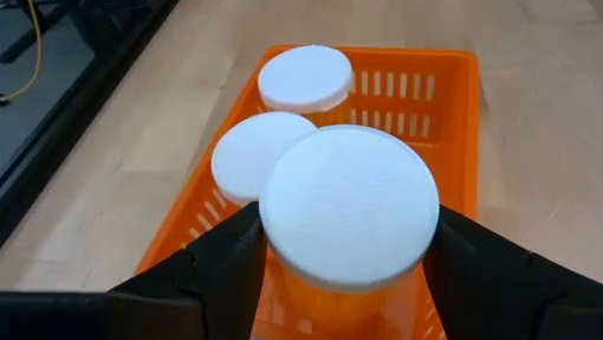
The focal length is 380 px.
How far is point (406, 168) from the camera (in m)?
0.10
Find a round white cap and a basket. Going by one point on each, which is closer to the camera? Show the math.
Round white cap: at (254, 142), depth: about 16.4 cm
Basket: at (413, 100), depth: about 21.2 cm
Depths: 16.4 < 21.2
Closer: round white cap
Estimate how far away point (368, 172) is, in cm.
10.6
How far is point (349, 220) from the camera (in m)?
0.10
